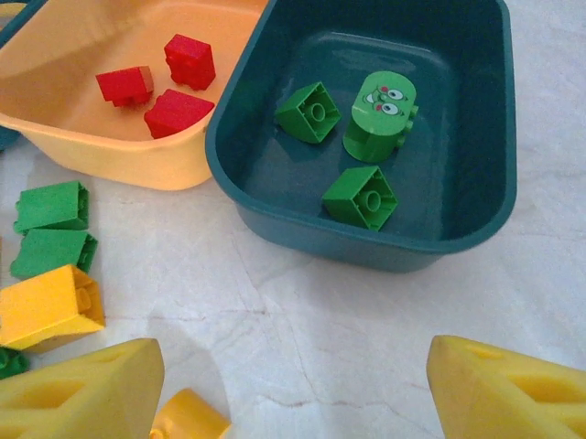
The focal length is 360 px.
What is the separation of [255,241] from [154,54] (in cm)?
20.9

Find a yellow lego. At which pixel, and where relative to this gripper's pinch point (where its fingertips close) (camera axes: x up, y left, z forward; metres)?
(188, 422), offset (-0.063, 0.051, 0.081)

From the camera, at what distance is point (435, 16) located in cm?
29.4

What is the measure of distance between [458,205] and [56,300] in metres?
0.242

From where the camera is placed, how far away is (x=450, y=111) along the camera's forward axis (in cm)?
28.5

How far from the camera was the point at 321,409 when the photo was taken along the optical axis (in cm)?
19.1

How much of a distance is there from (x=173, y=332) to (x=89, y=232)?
3.70 inches

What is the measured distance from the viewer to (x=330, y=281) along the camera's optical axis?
0.225m

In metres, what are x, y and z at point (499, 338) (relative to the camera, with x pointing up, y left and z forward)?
(-0.069, -0.123, 0.208)

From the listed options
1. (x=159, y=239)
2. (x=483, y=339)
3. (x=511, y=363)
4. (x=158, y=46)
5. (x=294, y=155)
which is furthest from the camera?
(x=158, y=46)

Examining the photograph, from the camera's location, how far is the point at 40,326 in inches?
7.16

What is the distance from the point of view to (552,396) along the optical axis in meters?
0.070

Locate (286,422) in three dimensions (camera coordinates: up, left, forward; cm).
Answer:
(-10.7, 0.1, 18.8)

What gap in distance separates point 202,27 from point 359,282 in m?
0.281

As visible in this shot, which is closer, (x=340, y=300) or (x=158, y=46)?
(x=340, y=300)

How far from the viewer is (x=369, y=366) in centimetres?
20.1

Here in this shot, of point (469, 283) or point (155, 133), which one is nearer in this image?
point (469, 283)

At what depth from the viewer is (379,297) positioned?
0.721 feet

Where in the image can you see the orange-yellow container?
(111, 151)
